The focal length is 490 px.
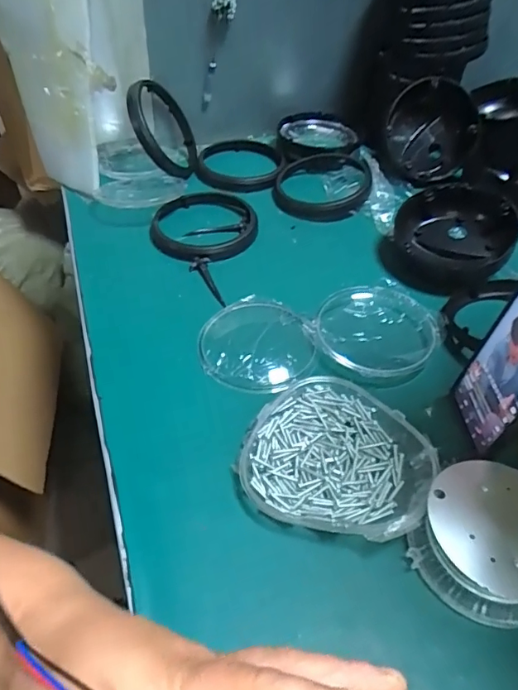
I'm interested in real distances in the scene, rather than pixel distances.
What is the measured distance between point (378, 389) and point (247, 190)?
396 millimetres

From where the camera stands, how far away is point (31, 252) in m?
1.420

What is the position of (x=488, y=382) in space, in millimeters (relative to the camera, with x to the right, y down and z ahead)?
(191, 31, 412)

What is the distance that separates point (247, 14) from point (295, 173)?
237 mm

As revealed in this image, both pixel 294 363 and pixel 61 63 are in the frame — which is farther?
pixel 61 63

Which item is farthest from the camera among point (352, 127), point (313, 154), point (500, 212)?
point (352, 127)

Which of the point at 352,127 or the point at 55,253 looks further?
the point at 55,253

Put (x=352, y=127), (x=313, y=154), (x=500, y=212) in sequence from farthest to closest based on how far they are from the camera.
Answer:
(x=352, y=127) > (x=313, y=154) > (x=500, y=212)

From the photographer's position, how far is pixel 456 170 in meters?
0.739

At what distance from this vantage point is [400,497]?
0.386 metres

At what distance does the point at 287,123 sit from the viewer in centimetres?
83.7

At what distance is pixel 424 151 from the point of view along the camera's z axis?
77.3 centimetres

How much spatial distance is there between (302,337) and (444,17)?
527mm

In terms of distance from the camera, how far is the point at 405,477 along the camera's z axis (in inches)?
15.66

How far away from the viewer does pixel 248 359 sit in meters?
0.482

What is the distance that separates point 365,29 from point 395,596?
82.4 centimetres

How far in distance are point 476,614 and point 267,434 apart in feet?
0.643

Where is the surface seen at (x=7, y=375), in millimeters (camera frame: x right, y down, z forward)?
(-488, 59, 962)

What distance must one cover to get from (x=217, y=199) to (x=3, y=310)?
0.551 metres

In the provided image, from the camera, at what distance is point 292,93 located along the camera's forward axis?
84.2 centimetres

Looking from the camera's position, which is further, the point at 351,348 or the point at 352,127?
the point at 352,127

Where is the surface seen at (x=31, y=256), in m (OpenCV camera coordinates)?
(-0.650, -0.254, 1.415)

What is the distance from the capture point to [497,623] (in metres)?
0.336
